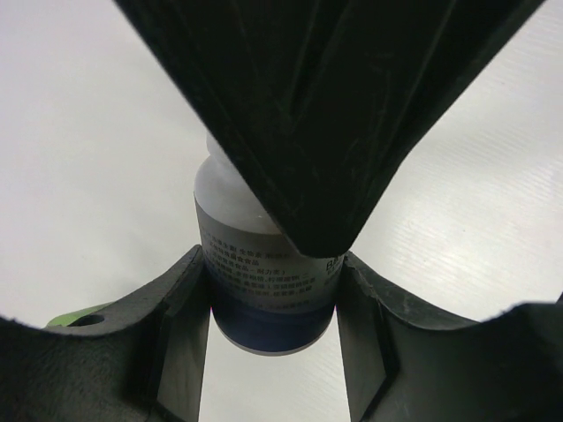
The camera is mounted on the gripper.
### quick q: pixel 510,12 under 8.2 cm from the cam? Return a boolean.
true

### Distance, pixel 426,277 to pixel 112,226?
32 cm

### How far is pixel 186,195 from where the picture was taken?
35 cm

